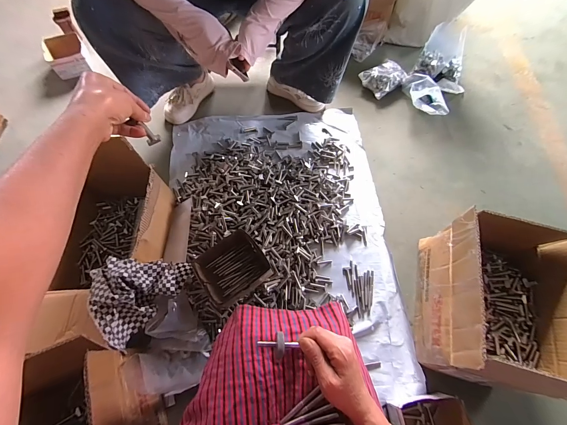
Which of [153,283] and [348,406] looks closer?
[348,406]

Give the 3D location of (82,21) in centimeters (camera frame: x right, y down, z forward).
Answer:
(-46.9, -44.4, 61.2)

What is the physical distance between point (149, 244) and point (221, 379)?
1.453 ft

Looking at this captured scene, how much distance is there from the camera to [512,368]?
0.467 meters

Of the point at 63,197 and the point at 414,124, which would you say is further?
the point at 414,124

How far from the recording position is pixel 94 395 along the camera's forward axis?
1.435ft

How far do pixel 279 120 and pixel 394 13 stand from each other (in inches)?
33.62

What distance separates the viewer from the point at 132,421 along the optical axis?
1.644 feet

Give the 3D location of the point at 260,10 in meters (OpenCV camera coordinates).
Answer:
(-0.055, -0.479, 0.624)

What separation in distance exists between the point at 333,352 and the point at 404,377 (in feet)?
1.643

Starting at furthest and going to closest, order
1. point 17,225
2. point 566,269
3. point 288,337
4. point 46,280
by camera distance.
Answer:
1. point 566,269
2. point 288,337
3. point 46,280
4. point 17,225

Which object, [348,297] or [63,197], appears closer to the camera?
[63,197]

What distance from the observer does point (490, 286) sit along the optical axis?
0.669 metres

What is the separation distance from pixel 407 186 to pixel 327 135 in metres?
0.352

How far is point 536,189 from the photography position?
88.2 cm

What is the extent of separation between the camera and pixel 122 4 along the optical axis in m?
0.617

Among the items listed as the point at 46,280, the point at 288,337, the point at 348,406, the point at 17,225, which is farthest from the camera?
the point at 288,337

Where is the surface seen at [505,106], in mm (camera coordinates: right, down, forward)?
(913, -438, 1080)

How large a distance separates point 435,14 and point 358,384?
4.760 feet

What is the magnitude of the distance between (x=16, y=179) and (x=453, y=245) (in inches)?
30.65

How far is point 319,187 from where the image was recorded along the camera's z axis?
2.872 ft

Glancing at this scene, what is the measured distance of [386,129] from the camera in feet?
3.443

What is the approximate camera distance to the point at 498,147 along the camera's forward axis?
1041mm
